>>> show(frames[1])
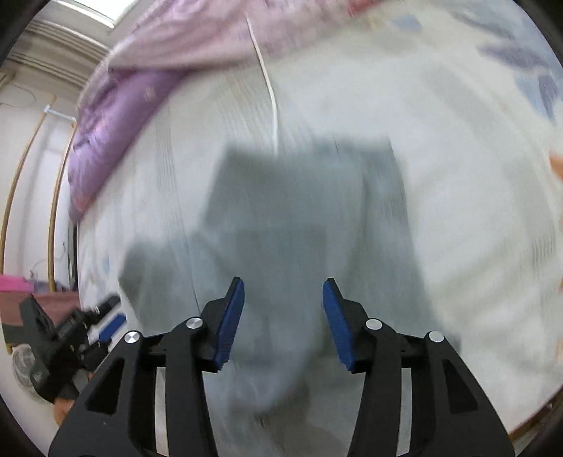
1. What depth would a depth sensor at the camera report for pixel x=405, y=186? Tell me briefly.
Pixel x=405, y=186 appears at a camera distance of 18.7 centimetres.
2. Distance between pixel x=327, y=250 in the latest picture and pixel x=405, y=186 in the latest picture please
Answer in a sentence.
In the real scene, pixel x=327, y=250 in the latest picture and pixel x=405, y=186 in the latest picture are separated by 10.3 centimetres, point to point.
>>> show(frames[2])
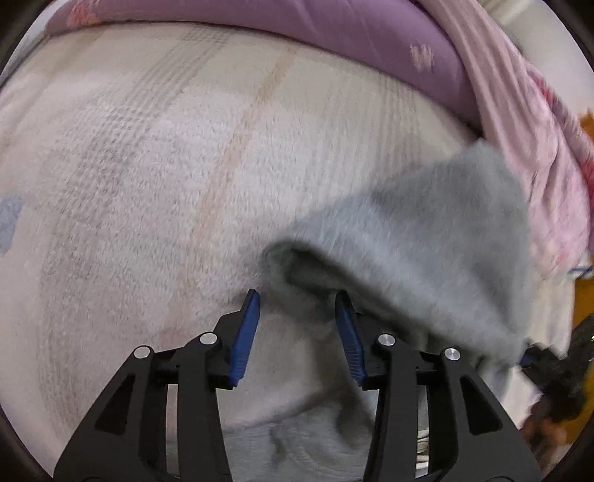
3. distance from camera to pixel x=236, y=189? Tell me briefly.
The depth of pixel x=236, y=189 is 11.9 centimetres.
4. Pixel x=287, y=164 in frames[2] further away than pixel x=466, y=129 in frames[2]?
no
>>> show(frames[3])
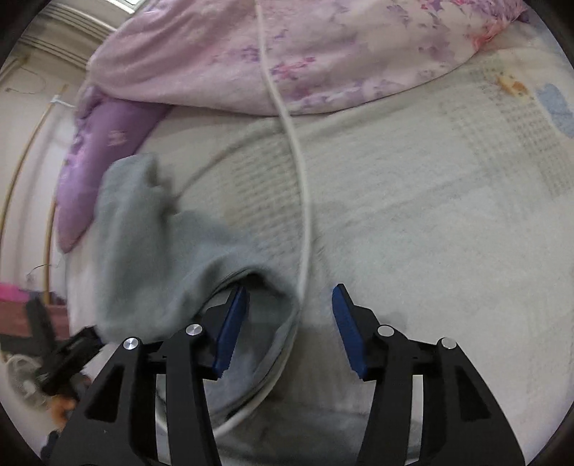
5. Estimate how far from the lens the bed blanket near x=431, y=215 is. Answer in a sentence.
Relative to the camera, the bed blanket near x=431, y=215 sits at a depth of 10.8 centimetres.
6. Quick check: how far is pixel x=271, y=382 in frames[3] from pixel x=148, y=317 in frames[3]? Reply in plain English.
Straight-line distance, pixel x=271, y=382 in frames[3] to pixel x=148, y=317 in frames[3]: 9.8 centimetres.
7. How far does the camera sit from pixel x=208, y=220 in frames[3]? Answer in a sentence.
Seen from the camera, pixel x=208, y=220 in frames[3] lies at a depth of 16.4 centimetres.
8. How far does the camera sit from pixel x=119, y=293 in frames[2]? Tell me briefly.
Pixel x=119, y=293 in frames[2] is at a depth of 8.9 centimetres.
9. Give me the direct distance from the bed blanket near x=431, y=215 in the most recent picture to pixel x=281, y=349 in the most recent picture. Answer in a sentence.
In the real scene, the bed blanket near x=431, y=215 in the most recent picture and pixel x=281, y=349 in the most recent picture are separated by 11.7 centimetres, point to point.
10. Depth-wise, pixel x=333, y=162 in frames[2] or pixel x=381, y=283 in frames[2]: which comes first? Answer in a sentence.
Between pixel x=333, y=162 in frames[2] and pixel x=381, y=283 in frames[2], the one that comes first in depth is pixel x=381, y=283 in frames[2].
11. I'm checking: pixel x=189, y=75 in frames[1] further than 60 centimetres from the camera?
no
